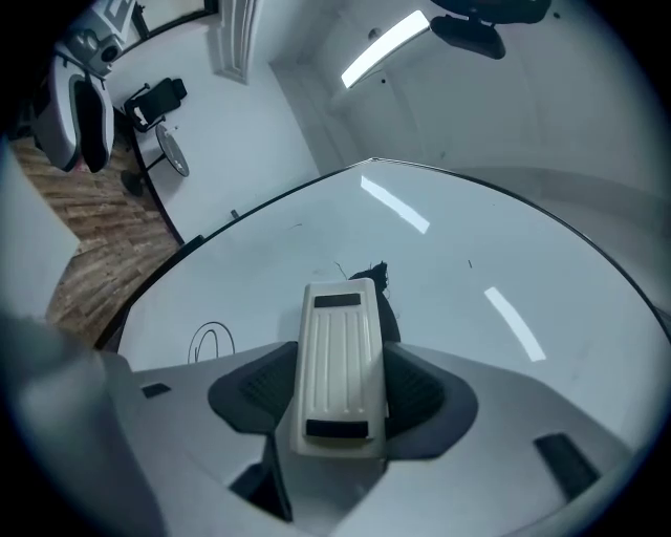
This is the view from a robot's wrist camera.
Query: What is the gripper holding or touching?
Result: It is holding a pale, ridged block with dark patches near both ends.
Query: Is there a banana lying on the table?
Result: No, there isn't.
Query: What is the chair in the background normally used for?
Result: Sitting on.
Query: Which one is more in the foreground, the white eraser at (336, 346) or the point at (464, 144)? Reply in plain English.
Result: The white eraser at (336, 346) is the nearer one.
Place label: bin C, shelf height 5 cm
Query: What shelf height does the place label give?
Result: 5 cm
